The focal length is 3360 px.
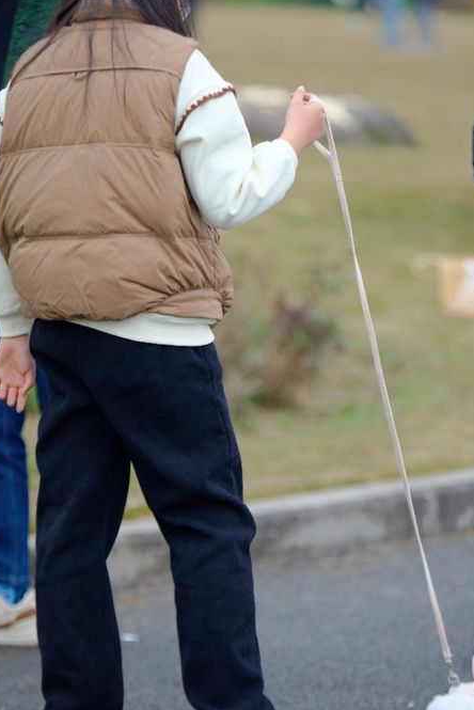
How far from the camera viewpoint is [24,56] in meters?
7.16

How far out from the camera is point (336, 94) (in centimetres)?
3533

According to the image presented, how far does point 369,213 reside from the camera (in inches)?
887

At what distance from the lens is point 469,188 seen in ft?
81.1

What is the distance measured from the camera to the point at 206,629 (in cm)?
721

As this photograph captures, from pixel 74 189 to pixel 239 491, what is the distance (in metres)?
0.91

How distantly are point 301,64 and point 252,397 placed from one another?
27.9 m

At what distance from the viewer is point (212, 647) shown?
7213mm

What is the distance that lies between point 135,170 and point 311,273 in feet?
32.4

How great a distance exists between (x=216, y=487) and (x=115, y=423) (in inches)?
10.2

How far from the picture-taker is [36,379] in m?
9.19

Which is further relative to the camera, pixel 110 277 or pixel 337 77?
pixel 337 77

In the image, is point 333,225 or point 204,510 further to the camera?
point 333,225

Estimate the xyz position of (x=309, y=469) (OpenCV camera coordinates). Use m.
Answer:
(0.27, 0.43, 12.64)

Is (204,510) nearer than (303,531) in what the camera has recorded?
Yes

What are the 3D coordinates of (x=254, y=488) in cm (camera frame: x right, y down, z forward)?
(6, 47, 1195)

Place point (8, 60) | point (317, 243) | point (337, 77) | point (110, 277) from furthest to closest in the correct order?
point (337, 77), point (317, 243), point (8, 60), point (110, 277)

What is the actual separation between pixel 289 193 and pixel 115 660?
15.9 metres

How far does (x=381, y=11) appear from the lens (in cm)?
7483

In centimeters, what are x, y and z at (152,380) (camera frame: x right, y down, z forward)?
(-18, 5, 698)

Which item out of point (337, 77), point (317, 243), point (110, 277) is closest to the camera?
point (110, 277)

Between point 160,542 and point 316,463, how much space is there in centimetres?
224

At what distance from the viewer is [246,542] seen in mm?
7282
